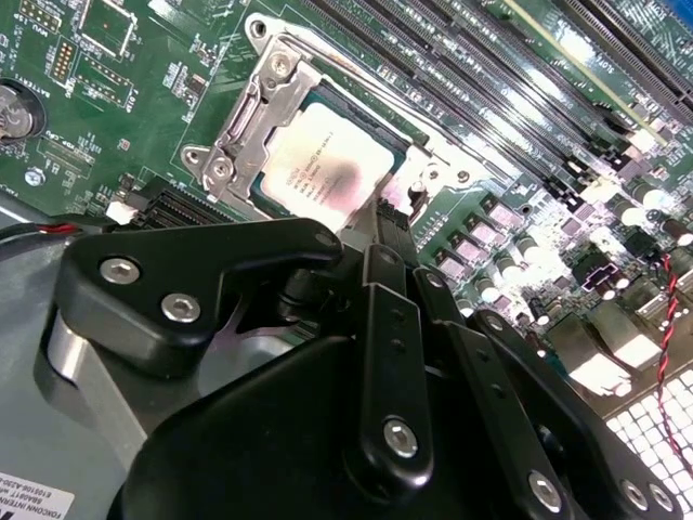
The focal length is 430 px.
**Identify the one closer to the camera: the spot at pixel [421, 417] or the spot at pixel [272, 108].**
Closer: the spot at pixel [421, 417]

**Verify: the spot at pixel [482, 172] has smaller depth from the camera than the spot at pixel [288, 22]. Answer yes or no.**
no

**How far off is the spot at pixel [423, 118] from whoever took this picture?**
160 millimetres or so.

